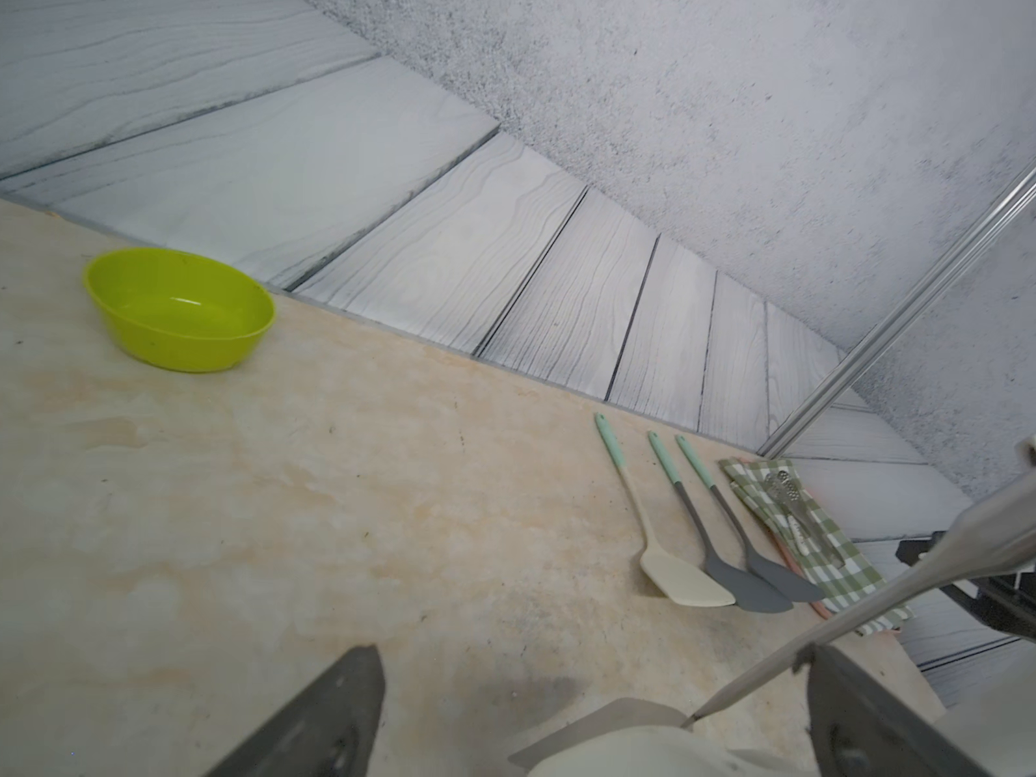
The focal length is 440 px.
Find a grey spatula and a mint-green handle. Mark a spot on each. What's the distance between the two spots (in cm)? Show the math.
Grey spatula: at (792, 586), depth ≈ 55.7 cm
Mint-green handle: at (696, 463), depth ≈ 70.7 cm
Gap across the image ≈ 15.1 cm
Depth gap = 70.7 - 55.7 = 15.0 cm
Straight-line distance = √(gap across the image² + depth gap²) = √(15.1² + 15.0²) = 21.3 cm
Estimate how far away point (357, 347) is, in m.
0.47
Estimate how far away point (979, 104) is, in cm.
61.3
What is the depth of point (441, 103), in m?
0.44
